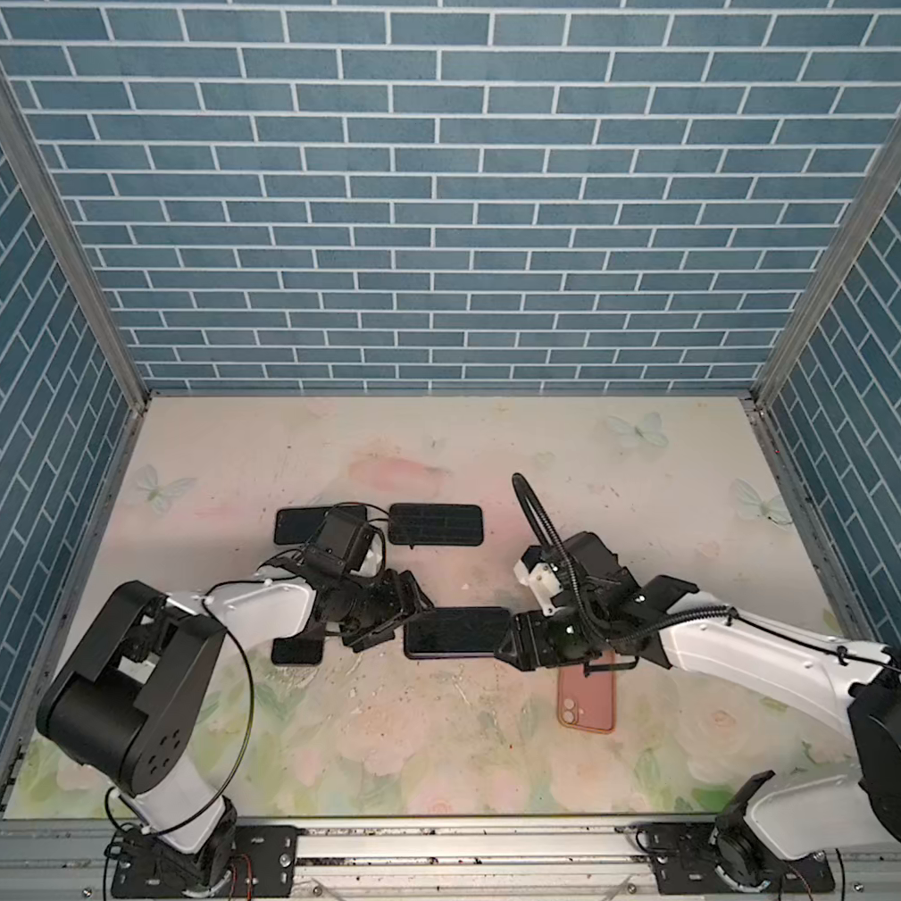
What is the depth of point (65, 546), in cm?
103.8
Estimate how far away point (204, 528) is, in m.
1.053
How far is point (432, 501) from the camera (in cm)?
108.3
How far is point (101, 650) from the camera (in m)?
0.482
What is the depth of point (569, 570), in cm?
69.4
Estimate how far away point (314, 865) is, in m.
0.761
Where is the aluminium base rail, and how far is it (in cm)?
(414, 892), 74.3 cm
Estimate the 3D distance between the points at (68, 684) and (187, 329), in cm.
80.5
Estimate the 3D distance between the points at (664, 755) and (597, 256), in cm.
73.1
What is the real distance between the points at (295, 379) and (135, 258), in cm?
34.5
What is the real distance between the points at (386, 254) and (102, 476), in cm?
63.0
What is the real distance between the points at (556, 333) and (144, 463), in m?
0.757
